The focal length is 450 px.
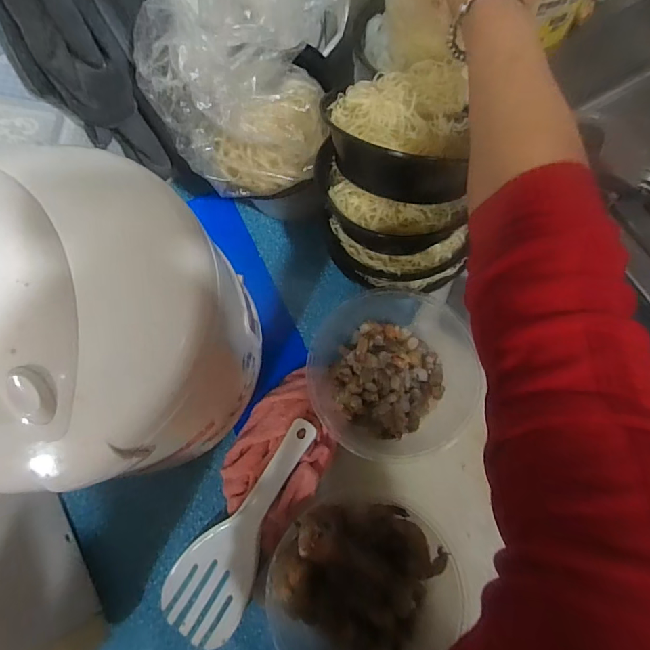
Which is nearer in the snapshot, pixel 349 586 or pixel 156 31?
pixel 156 31

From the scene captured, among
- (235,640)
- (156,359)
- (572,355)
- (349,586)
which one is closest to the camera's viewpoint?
(572,355)

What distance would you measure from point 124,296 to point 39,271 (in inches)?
2.08

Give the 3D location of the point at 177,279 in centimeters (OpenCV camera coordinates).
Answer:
(-9.9, -3.1, 30.4)

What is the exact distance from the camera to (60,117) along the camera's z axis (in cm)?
45.3

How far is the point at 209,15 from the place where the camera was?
1.422ft

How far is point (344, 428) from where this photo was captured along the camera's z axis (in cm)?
49.9

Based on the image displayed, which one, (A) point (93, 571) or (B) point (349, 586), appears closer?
(B) point (349, 586)

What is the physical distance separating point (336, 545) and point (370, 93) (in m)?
0.393

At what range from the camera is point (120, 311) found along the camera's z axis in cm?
29.2

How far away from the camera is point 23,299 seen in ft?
0.907

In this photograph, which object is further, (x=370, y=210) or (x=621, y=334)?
(x=370, y=210)

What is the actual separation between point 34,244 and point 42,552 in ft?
1.033

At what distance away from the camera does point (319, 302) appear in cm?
56.3

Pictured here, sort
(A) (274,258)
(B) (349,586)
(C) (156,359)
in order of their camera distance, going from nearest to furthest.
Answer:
(C) (156,359), (B) (349,586), (A) (274,258)

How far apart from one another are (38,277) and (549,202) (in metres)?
0.309

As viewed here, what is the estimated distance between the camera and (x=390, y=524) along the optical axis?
1.344ft

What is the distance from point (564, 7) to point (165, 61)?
17.46 inches

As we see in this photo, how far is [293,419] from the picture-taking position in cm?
49.0

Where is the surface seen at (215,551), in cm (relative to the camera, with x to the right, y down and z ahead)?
(-11.7, 24.3, 48.3)

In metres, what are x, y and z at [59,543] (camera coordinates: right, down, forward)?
(-0.270, 0.222, 0.457)

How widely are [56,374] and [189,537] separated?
0.998 feet

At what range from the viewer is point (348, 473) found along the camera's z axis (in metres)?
0.486
